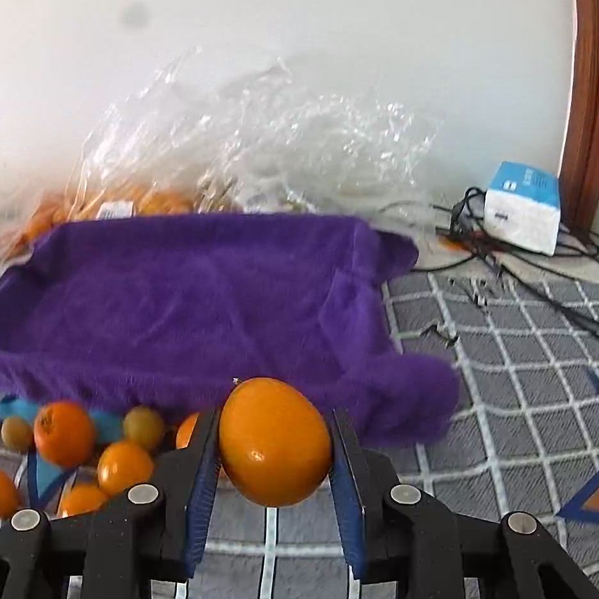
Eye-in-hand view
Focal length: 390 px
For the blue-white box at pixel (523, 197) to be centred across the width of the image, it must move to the left.
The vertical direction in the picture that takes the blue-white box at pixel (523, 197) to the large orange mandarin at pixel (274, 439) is down.
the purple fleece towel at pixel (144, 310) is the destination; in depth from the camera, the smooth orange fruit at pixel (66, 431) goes farther
